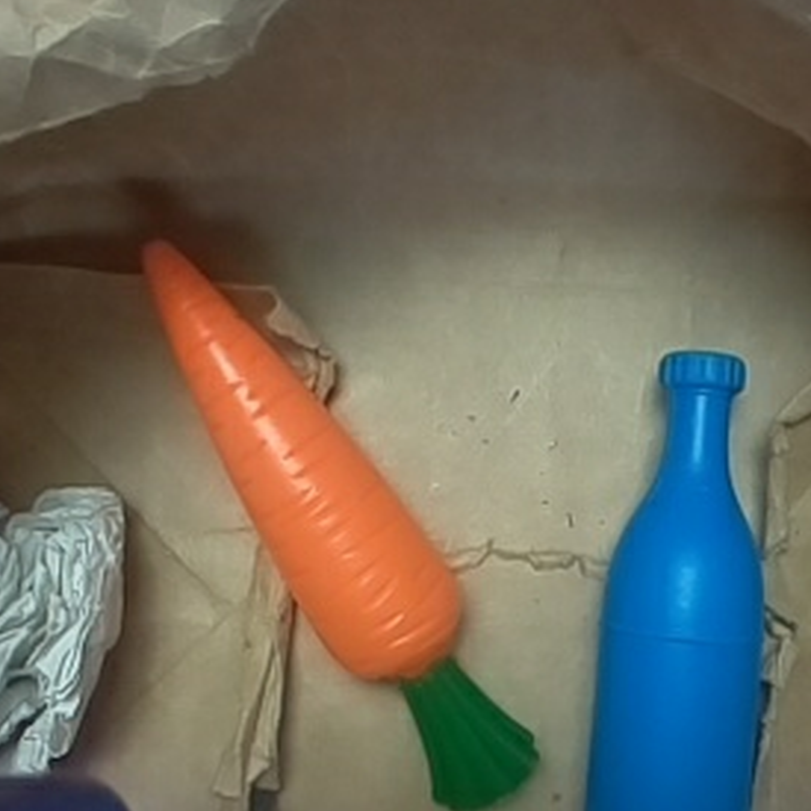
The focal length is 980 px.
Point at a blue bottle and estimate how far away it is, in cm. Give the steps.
Location: (676, 659)
Opposite edges: (602, 628), (761, 642)
Size in the image = sqrt((761 - 602)^2 + (642 - 628)^2) = 160 px
Physical size ≈ 3.1 cm
Depth = focal length * physical size / size in the image = 980 * 3.1 / 160 = 19.0 cm
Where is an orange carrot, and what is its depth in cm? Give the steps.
Location: (305, 479)
Opposite edges: (142, 261), (517, 786)
Size in the image = sqrt((517 - 142)^2 + (786 - 261)^2) = 645 px
Physical size ≈ 12.7 cm
Depth = focal length * physical size / size in the image = 980 * 12.7 / 645 = 19.3 cm
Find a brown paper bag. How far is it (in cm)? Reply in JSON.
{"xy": [482, 13], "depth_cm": 17.4}
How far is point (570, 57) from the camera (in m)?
0.18
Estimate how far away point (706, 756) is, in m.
0.18
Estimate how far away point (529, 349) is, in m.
0.21
